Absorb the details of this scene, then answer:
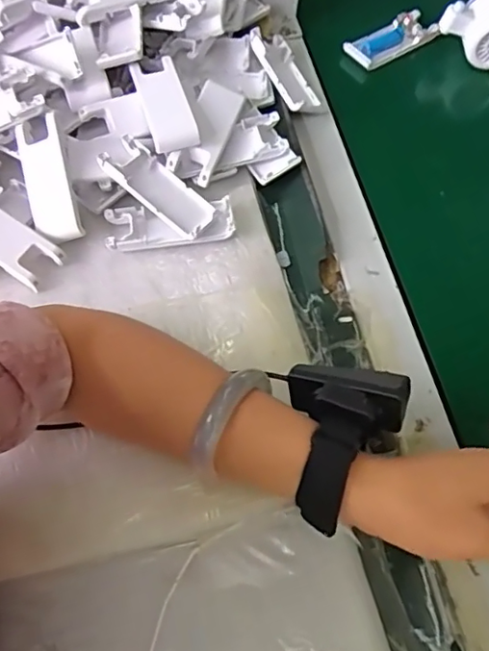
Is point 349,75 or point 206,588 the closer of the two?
point 206,588

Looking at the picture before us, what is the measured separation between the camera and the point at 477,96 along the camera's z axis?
603 mm

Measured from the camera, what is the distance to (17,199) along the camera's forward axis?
46.7cm

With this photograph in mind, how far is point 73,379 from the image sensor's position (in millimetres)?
320

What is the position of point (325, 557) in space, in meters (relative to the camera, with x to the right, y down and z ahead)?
(0.051, 0.146, 0.337)

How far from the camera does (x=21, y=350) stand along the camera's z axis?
28.9 centimetres

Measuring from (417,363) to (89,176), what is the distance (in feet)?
0.99

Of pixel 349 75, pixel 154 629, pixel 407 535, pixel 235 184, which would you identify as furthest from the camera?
pixel 349 75

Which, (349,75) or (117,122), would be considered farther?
(349,75)

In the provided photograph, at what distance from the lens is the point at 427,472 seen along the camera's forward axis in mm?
291

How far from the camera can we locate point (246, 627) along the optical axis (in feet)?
1.06

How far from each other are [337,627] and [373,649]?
23 mm

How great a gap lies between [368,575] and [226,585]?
0.09 metres

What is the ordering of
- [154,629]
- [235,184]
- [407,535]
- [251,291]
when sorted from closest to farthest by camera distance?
[407,535] < [154,629] < [251,291] < [235,184]

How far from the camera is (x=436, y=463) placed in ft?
0.98

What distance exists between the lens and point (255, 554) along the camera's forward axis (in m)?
0.34

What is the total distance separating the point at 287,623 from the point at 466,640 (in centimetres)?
10.7

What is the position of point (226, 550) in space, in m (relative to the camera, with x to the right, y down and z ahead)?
(-0.011, 0.144, 0.341)

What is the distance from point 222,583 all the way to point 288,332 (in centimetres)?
18.1

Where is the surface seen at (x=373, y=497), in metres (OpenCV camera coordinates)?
(0.069, 0.093, 0.290)

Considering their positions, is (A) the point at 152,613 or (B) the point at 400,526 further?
(A) the point at 152,613

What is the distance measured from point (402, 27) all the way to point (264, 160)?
0.25 meters

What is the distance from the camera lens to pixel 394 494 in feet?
0.95
